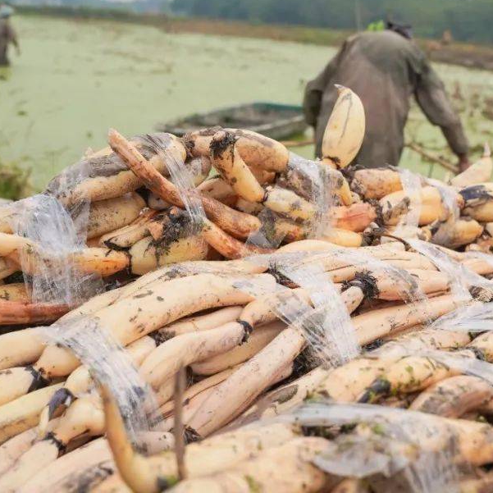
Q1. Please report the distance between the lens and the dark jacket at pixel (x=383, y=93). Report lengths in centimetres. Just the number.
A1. 439.3

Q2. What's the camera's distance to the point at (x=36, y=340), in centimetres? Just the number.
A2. 224.8

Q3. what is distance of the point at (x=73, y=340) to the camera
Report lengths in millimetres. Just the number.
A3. 2192

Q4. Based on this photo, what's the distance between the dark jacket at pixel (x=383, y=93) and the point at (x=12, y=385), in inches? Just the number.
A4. 103.9

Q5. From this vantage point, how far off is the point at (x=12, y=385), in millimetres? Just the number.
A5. 2174

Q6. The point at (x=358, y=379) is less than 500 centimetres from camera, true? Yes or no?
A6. yes

